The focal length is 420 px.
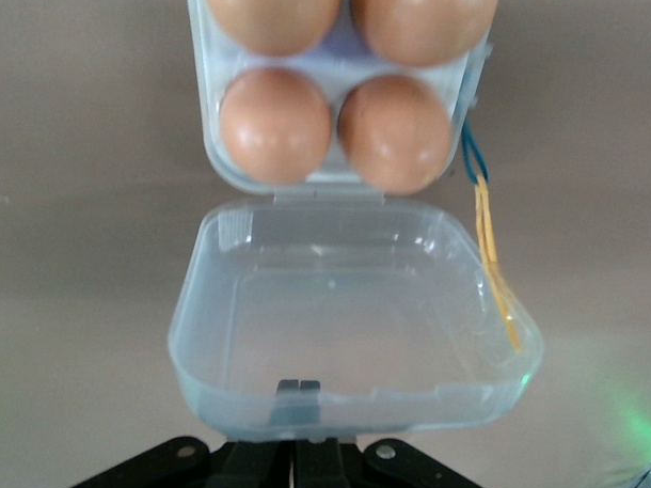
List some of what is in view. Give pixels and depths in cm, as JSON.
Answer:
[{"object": "whitish tray", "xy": [342, 54], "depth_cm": 14.0}, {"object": "egg", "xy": [276, 125], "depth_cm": 13.3}]

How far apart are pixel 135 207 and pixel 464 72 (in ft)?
0.550

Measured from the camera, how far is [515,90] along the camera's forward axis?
19.5cm

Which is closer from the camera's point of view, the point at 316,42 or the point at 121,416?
the point at 316,42

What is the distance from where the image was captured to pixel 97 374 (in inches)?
11.44

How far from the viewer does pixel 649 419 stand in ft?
1.446

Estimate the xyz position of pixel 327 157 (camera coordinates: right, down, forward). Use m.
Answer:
(0.001, -0.035, 0.170)

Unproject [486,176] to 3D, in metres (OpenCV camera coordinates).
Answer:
(0.085, -0.035, 0.218)

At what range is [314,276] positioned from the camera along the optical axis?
8.75 inches

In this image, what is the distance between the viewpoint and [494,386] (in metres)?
0.135

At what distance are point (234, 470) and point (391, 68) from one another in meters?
0.132

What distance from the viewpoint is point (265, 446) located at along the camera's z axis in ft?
0.372

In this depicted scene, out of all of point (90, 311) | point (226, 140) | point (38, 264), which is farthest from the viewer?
point (90, 311)

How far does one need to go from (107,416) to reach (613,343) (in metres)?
0.417

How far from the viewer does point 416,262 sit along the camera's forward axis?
0.735ft

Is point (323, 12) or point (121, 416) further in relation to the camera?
point (121, 416)

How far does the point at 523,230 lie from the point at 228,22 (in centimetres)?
20.7

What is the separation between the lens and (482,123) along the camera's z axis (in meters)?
0.204
